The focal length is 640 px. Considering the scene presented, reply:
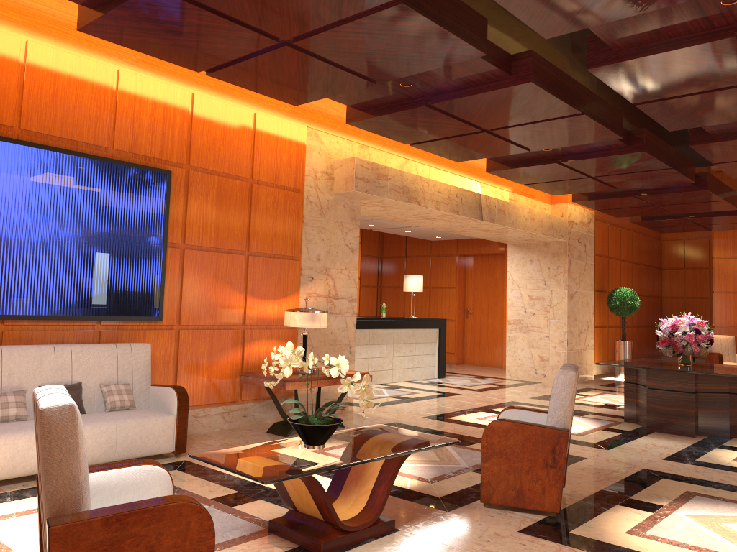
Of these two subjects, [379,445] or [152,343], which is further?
[152,343]

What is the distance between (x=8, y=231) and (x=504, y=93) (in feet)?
14.2

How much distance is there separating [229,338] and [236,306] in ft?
1.14

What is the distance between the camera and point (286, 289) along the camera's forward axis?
7.33m

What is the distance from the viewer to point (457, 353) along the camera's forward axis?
607 inches

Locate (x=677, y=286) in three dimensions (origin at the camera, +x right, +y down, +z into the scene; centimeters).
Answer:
(845, 98, 1744)

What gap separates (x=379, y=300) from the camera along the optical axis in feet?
56.1

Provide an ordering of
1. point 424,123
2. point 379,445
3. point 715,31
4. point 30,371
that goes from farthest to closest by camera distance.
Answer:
point 424,123 → point 30,371 → point 715,31 → point 379,445

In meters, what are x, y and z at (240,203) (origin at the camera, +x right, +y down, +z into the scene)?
(-1.38, -0.51, 6.88)

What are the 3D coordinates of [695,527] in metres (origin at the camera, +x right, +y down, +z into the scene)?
(2.08, 1.77, 4.06)

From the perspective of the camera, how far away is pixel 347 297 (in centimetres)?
815

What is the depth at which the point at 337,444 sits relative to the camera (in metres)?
3.87

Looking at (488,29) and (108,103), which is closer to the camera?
(108,103)

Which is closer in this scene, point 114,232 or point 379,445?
point 379,445

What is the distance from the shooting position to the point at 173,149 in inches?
247

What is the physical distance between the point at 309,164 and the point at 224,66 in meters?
2.49

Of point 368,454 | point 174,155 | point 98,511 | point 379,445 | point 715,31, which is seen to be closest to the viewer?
point 98,511

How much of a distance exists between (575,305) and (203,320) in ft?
27.5

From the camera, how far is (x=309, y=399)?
24.9 ft

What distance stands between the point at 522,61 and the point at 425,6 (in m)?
1.53

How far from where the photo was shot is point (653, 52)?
15.6 ft

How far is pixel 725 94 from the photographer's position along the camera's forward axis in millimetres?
5555

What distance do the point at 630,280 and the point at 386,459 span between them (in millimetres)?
13545
